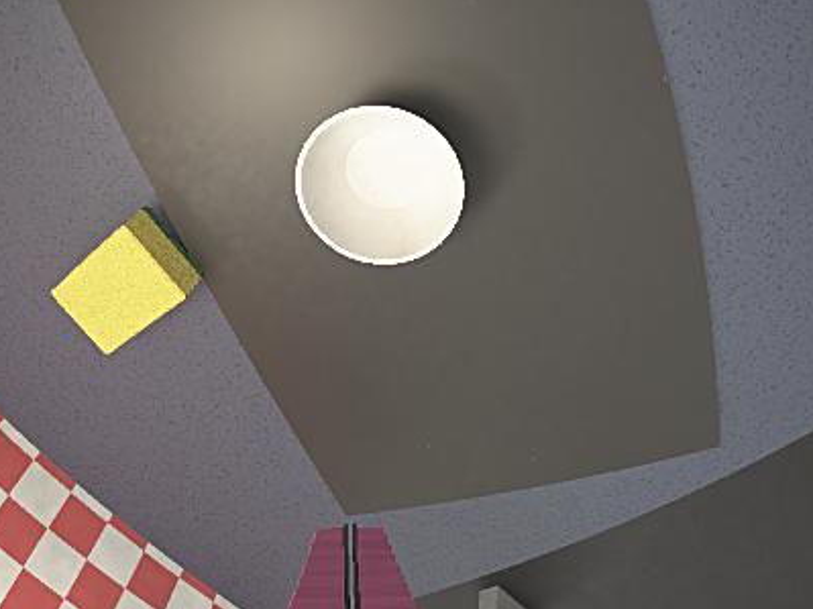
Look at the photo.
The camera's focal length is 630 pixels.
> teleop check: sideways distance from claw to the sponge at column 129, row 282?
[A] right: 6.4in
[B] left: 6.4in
B
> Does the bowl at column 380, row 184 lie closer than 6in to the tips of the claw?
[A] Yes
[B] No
B
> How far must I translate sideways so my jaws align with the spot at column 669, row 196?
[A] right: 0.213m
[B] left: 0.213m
A
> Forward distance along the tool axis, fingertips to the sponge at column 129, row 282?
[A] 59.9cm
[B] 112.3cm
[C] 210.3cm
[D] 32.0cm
D
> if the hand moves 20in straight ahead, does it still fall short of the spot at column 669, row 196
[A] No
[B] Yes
A
